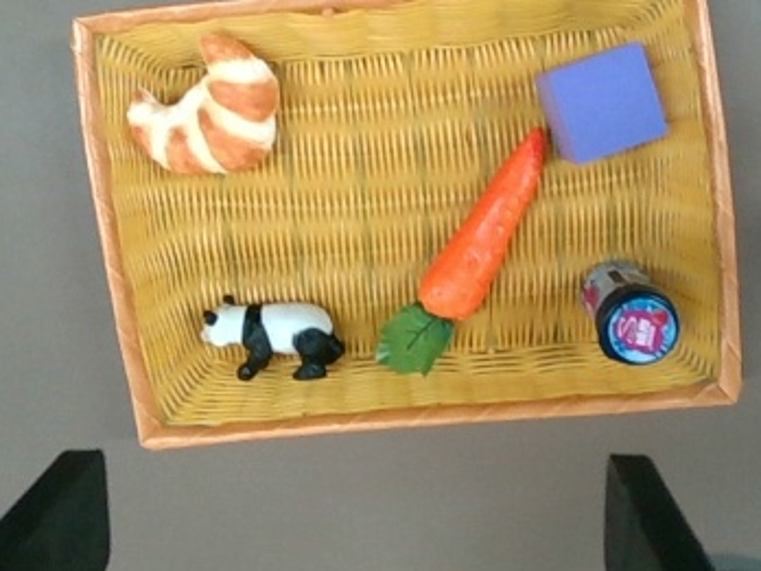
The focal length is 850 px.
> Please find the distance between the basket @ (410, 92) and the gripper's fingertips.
~17.5in
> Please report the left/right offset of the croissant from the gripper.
Left 4.4in
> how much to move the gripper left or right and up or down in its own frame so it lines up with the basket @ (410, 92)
Right 0.4in and up 3.5in
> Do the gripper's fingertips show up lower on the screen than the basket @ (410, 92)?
Yes
